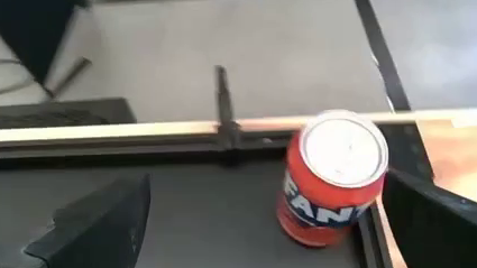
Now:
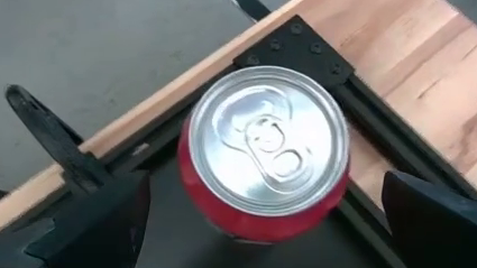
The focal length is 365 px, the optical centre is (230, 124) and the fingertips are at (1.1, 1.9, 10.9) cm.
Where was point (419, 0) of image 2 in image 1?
out of view
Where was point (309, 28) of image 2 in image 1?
[418, 135]
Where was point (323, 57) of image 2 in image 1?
[415, 157]
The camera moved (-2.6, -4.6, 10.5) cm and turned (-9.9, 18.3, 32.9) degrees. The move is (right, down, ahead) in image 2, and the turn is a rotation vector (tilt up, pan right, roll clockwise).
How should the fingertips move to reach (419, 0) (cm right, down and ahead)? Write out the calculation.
In image 1: out of view, so can't triangulate
Depth ≈ 27.8 cm
Right of the camera ≈ 14.5 cm
Down from the camera ≈ -9.6 cm
From the fingertips = (right, down, depth) - fingertips = (14.5, -9.6, 27.8) - (1.1, 1.9, 10.9) = (13.4, -11.5, 16.9) cm
Would closing now pinch that exact spot? no
